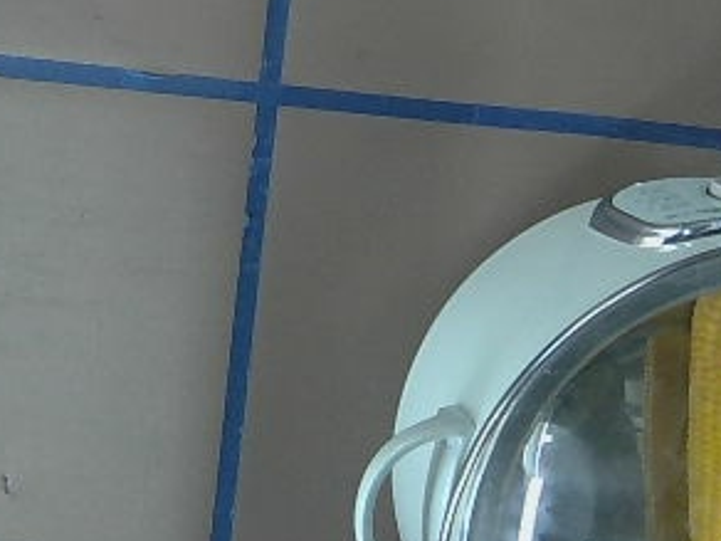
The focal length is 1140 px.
How much distance lies between point x=638, y=478 and point x=233, y=221, point to point? Measure in centimetres. Roughly is fine. Just the number.
22
In this picture, how far from the camera is point x=339, y=218? Measure in centimetres. Roughly is fine. Just the number.
54
Tell me the distance from the viewpoint to point x=371, y=421. Measure in centimetres. Roughly is fine. Just the number.
56
How far away from the viewer does point x=233, y=221 sit? Measure in centimetres. Roughly is fine. Just the number.
53
Depth estimate for point x=95, y=438, please. Measure in centimetres. Roughly is fine. Just the number.
54
